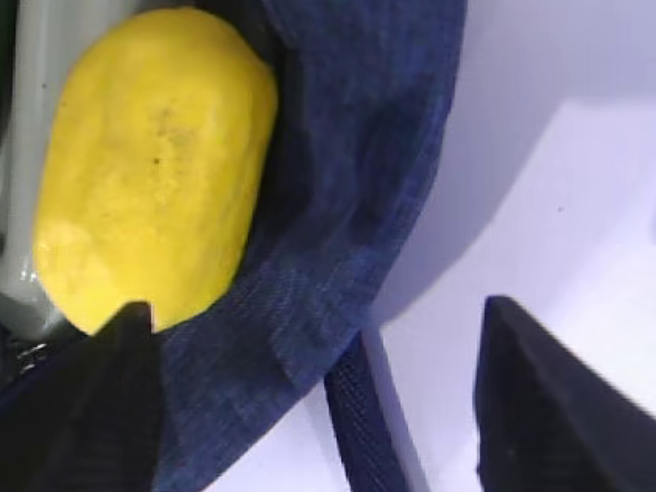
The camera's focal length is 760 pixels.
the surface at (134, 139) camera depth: 15 cm
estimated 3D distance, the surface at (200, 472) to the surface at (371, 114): 9 cm
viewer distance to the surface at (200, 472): 18 cm
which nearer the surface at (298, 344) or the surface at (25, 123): The surface at (298, 344)
